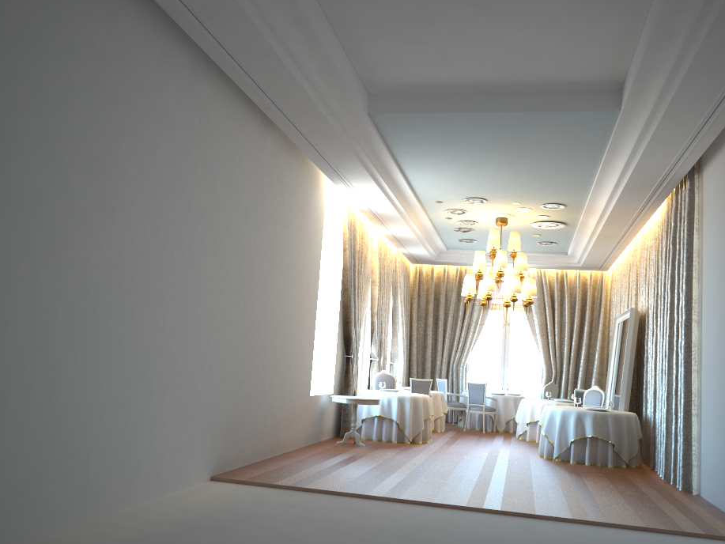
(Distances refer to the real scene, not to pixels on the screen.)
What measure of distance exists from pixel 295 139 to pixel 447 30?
108 inches

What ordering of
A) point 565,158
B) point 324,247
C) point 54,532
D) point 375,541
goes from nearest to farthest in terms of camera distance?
point 54,532 < point 375,541 < point 565,158 < point 324,247

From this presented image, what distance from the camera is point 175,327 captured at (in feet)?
21.6

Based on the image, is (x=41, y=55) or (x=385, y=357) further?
(x=385, y=357)

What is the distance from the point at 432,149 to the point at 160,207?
15.0 ft

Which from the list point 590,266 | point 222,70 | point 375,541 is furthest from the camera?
point 590,266

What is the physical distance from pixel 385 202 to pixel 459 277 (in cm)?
712

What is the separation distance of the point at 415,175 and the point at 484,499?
542 centimetres

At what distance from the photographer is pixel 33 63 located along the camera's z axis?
15.0 ft

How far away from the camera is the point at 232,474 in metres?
7.70

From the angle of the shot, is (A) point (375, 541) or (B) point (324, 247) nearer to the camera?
(A) point (375, 541)

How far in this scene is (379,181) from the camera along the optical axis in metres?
10.8

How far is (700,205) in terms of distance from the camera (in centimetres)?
927

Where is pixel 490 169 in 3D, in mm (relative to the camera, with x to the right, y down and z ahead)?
(1910, -1527, 10476)

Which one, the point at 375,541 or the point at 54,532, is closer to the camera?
the point at 54,532

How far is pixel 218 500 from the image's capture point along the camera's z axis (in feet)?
21.3

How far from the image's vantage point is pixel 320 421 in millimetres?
11508

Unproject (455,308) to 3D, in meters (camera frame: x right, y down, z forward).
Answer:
(2.43, 0.97, 18.46)

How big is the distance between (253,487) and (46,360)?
10.2 ft

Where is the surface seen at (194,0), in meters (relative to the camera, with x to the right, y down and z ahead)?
(-1.33, -2.15, 5.55)

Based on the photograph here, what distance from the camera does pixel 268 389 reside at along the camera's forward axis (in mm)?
9074

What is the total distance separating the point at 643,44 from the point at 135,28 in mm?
4486

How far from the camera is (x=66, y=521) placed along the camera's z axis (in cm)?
509
